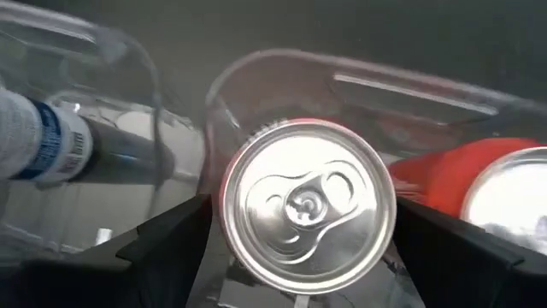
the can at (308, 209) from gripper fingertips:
0.03 meters.
